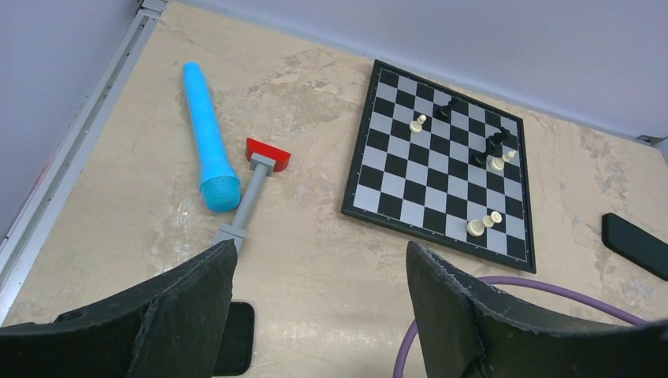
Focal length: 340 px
Work out how far left or right the blue microphone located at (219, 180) is from the claw. No need to be exact.
left by 13 cm
Is the blue microphone still farther away than 40 cm along the line the tool tip is pointing? True or false?
false
